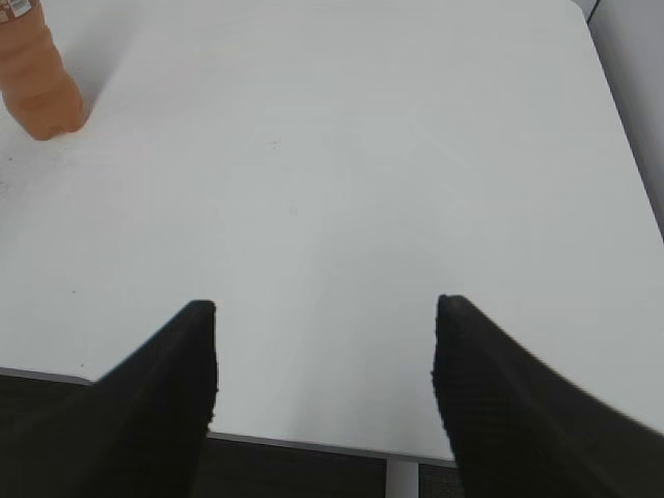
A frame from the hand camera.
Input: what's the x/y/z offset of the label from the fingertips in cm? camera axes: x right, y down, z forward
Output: [-23.7, -18.6, 25.8]
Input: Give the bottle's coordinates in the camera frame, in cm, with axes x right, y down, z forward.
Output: [-24.8, -11.6, 43.3]
